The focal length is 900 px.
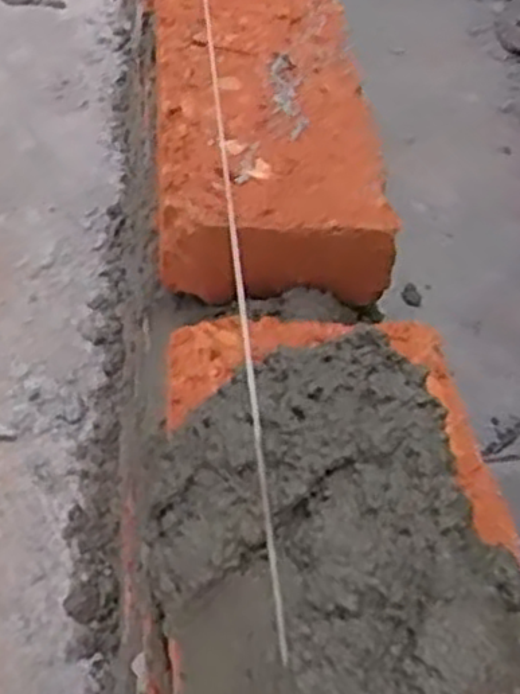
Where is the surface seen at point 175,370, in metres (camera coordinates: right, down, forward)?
(-0.030, 0.007, 0.314)

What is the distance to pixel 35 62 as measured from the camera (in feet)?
4.193

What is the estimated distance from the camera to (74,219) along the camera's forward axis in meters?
1.076

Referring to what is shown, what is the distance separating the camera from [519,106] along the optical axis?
1304mm

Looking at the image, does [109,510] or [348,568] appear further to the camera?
[109,510]

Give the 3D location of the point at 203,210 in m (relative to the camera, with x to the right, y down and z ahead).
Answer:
(-0.023, -0.056, 0.362)

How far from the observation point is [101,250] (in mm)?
1048

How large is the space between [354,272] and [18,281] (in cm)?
68.9

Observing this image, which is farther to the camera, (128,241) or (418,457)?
(128,241)

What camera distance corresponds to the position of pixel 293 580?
0.241 meters

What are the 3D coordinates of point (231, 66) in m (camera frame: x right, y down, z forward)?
(-0.014, -0.140, 0.435)

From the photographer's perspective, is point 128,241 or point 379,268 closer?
point 379,268

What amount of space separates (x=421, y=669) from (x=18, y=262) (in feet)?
2.869

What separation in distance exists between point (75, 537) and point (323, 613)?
24.99 inches

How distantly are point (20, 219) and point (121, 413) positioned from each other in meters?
0.305

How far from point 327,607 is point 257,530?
0.031 meters

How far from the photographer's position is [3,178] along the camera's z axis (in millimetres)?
1110

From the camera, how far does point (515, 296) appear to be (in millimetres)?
1128

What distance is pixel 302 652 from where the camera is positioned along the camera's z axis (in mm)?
224

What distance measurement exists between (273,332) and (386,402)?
2.65 inches

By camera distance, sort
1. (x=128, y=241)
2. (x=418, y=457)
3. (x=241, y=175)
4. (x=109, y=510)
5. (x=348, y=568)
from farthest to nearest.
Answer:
(x=128, y=241) > (x=109, y=510) > (x=241, y=175) > (x=418, y=457) > (x=348, y=568)

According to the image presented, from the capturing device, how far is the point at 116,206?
107.9cm

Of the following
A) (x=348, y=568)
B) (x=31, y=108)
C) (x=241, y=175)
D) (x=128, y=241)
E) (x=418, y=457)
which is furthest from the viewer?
(x=31, y=108)
